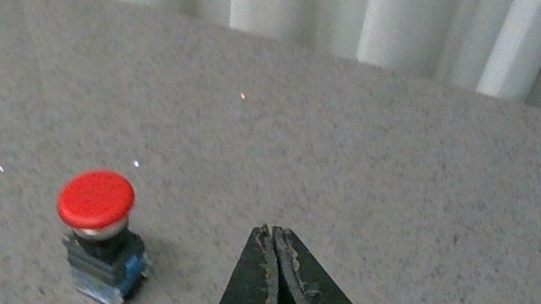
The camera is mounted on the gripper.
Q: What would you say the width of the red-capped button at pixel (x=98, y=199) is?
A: About 3.6 centimetres, judging by the image.
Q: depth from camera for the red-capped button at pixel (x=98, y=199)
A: About 25.4 centimetres from the camera.
